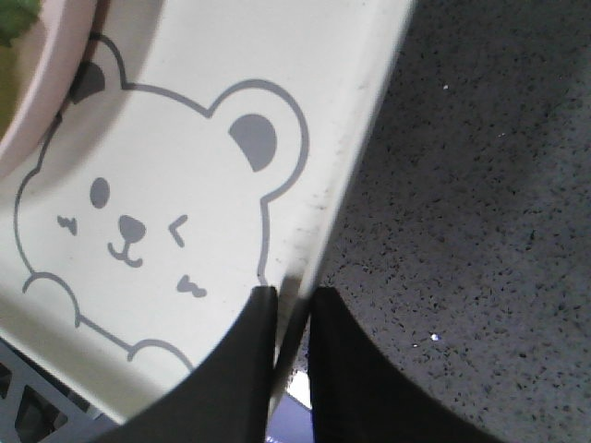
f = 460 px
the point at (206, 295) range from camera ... 6.0 inches.
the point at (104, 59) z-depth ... 6.2 inches.
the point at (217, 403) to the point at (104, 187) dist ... 5.0 inches.
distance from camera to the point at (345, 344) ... 3.4 inches.
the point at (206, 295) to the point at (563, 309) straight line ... 6.4 inches.
